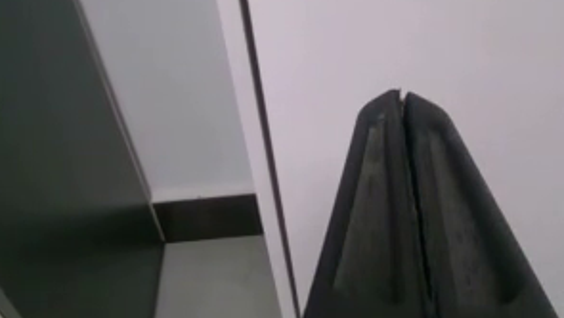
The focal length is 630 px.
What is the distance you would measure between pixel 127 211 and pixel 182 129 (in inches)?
4.28

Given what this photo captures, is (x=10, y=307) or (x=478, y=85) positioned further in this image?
(x=10, y=307)

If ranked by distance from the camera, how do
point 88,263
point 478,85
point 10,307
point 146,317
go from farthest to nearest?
1. point 146,317
2. point 88,263
3. point 10,307
4. point 478,85

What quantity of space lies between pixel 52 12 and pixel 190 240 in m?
0.380

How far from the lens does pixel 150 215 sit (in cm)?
80.2

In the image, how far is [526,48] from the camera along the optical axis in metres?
0.303

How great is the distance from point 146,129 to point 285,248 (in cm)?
37.4

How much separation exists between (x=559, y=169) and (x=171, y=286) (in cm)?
55.7

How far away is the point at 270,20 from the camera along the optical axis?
11.21 inches

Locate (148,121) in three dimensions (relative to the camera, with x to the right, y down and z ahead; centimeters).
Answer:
(-14.9, -4.2, 72.8)

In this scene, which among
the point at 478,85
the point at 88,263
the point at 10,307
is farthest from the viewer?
the point at 88,263

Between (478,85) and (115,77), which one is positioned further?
(115,77)

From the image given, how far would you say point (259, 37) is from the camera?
0.955ft

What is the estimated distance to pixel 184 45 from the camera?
2.142ft

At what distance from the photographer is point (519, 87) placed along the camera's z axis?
320 mm

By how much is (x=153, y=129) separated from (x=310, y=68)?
0.458 metres

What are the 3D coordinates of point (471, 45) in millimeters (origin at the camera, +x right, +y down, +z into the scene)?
(92, -56, 300)

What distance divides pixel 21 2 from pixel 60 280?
222 mm

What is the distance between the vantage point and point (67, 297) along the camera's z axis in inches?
21.77

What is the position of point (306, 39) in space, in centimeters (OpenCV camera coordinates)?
(1.1, -5.6, 29.3)

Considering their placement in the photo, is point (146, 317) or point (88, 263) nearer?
point (88, 263)

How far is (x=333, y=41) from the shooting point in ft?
0.968

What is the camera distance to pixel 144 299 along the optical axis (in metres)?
0.752
